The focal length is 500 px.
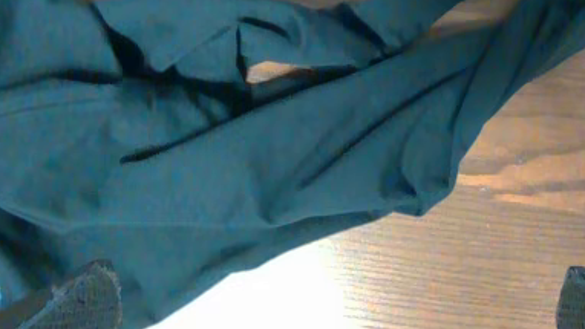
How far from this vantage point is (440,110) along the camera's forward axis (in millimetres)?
304

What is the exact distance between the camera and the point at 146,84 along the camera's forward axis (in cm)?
29.3

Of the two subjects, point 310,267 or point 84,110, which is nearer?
point 84,110

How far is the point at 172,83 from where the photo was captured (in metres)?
0.302

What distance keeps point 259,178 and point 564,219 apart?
0.198 m

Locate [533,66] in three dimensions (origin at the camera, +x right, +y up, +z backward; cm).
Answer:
(15.2, 6.2, -29.6)

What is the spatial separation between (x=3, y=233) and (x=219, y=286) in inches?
5.19

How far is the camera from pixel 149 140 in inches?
11.60

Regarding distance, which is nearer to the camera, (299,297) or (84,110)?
(84,110)

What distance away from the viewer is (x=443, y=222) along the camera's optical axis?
1.037 ft

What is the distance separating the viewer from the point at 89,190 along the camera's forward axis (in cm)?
29.7

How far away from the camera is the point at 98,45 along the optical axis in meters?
0.284

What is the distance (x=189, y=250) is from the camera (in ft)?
1.059

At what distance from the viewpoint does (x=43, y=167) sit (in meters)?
0.294

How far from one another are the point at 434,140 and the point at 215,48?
5.69 inches

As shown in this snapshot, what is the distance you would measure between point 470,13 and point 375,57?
73mm

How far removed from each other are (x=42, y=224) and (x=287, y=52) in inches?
6.93

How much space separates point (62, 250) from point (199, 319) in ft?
0.311

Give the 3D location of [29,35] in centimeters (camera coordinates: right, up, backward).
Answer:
(-14.5, 7.2, -28.4)

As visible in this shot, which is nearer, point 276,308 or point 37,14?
point 37,14

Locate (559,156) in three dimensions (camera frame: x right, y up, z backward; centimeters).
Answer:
(17.5, 0.5, -31.0)
